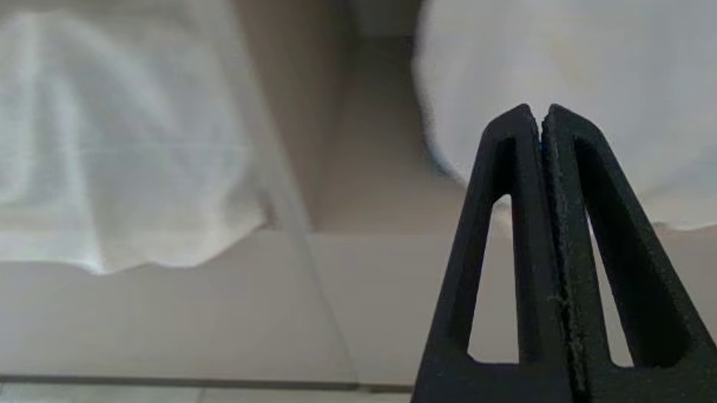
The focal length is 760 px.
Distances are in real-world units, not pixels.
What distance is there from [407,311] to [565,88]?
1.203 feet

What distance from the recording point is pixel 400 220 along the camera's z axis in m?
0.86

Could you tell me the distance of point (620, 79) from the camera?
724 millimetres

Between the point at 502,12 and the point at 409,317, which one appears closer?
the point at 502,12

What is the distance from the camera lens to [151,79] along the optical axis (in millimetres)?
861

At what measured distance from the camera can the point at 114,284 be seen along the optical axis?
1.01m

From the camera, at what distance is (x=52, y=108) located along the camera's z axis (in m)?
0.88

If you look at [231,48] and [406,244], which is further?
[406,244]

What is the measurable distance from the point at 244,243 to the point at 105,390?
1.652ft

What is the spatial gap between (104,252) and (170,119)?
172mm

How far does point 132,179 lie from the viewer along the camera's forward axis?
90.6 cm

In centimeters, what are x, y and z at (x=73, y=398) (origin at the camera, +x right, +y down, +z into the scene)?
(-42.9, 30.1, 126.9)

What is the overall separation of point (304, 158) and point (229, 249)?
0.15 meters

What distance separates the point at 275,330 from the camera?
1.05 metres

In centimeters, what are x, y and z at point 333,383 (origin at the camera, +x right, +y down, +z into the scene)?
(-3.3, 26.7, 116.0)

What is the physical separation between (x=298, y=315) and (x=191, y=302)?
0.444ft

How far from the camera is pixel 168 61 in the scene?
0.85 m

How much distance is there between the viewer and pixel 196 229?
0.90 metres

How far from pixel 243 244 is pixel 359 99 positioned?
9.31 inches

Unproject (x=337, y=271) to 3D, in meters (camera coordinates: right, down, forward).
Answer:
(-0.021, 0.082, 0.924)

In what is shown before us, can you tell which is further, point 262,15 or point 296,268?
point 296,268
